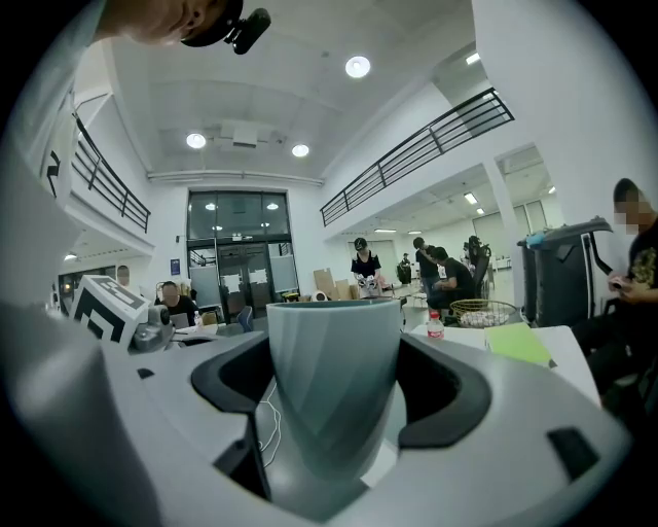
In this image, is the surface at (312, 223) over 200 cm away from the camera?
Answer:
yes
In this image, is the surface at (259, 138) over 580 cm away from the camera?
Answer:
no
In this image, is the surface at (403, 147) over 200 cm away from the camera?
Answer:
yes
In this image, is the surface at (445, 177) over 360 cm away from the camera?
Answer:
no
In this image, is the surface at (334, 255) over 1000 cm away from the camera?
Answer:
no
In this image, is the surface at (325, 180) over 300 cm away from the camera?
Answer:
yes
